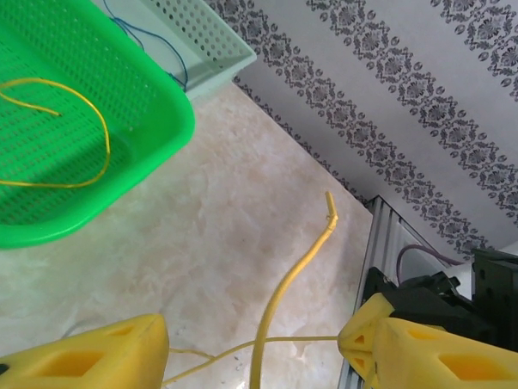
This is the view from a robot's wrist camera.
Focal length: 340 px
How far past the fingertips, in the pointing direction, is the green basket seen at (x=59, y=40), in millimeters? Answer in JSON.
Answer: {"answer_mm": 359}
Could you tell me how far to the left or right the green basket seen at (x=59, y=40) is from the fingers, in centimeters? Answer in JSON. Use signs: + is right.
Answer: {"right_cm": -24.3}
